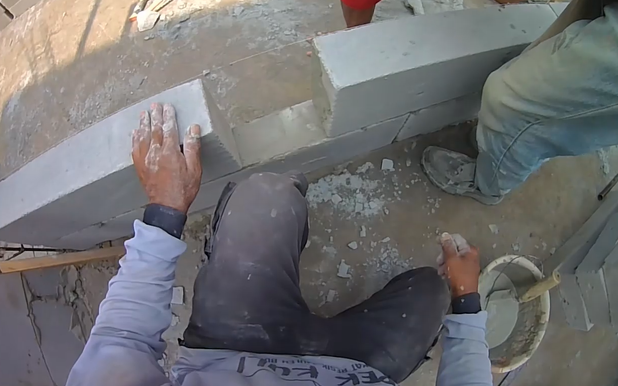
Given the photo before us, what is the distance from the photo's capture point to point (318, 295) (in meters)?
0.762

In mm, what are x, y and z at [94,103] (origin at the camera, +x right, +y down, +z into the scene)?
(-708, -289, 825)

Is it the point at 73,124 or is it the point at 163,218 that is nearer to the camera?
the point at 163,218

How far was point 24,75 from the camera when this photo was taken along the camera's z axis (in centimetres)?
82.2

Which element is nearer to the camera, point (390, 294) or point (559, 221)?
point (390, 294)

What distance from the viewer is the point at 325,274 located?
770 millimetres

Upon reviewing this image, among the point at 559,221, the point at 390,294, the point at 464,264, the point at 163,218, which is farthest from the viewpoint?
the point at 559,221

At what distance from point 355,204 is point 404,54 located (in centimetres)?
45.0

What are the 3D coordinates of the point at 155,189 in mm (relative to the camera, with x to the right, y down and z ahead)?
(-202, -3, 375)

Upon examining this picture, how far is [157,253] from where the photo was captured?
344 millimetres

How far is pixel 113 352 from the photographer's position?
0.239 metres

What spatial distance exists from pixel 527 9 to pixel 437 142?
472 millimetres

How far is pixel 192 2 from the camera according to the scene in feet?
2.884

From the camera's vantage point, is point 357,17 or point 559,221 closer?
point 357,17

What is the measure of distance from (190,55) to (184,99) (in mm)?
566

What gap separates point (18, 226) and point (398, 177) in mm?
956

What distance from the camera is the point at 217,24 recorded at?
87.0cm

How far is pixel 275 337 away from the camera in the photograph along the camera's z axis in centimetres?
41.4

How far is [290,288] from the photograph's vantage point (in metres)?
0.424

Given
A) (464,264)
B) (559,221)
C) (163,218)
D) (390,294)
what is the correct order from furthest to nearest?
(559,221)
(390,294)
(464,264)
(163,218)

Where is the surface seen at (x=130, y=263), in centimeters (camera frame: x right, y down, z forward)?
(-22.0, 9.1, 33.6)

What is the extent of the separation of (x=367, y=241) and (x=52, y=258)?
734 mm

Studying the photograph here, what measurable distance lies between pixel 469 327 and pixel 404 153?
0.529 m
